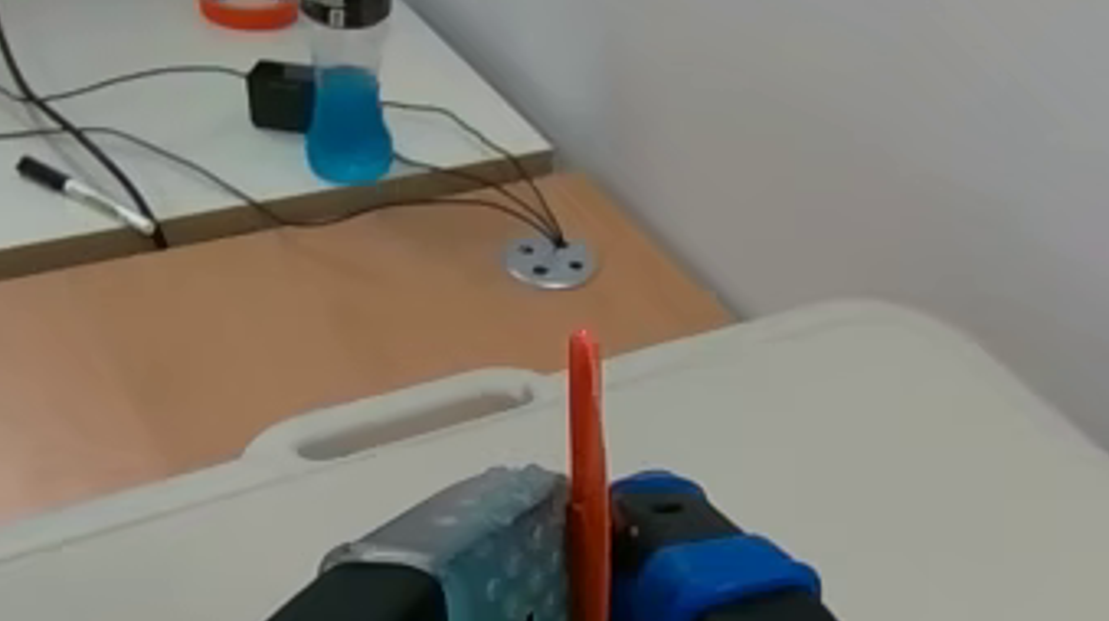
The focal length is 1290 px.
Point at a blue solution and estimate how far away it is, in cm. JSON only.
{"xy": [345, 142], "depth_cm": 103.5}
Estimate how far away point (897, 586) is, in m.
0.501
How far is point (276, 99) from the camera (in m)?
1.063
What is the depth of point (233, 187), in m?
1.010
